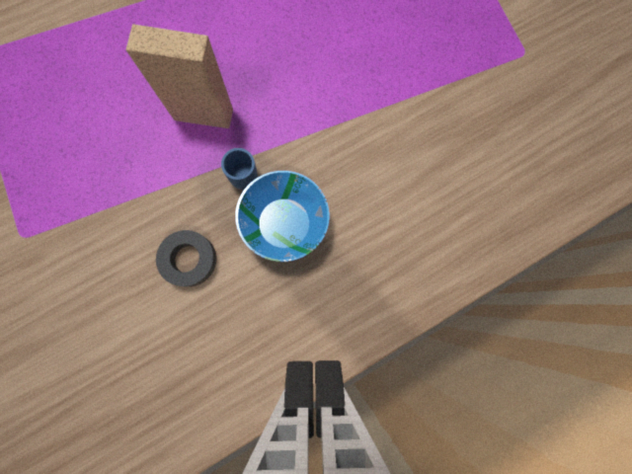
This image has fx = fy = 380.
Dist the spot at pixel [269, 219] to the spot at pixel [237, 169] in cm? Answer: 7.3
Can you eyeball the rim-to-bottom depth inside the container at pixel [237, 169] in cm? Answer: 3.7
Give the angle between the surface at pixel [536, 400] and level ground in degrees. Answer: 90
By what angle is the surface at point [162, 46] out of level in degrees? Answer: 0
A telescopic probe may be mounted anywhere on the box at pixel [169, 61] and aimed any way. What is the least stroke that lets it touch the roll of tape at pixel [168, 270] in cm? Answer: 13.5
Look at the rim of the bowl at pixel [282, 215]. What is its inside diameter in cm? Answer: 9.7
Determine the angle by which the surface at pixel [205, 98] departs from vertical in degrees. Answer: 0
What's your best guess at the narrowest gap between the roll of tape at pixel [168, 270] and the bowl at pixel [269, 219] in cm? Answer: 4.2
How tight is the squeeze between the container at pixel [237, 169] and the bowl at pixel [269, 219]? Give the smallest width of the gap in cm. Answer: 1.0
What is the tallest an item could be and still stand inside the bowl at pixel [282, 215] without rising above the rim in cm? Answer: 4.1
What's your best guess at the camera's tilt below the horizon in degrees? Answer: 80
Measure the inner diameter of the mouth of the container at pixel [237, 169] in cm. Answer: 3.1
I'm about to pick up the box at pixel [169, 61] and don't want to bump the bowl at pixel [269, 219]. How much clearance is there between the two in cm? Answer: 8.7
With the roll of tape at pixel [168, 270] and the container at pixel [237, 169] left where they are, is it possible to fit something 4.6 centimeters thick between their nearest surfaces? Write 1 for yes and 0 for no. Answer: 1
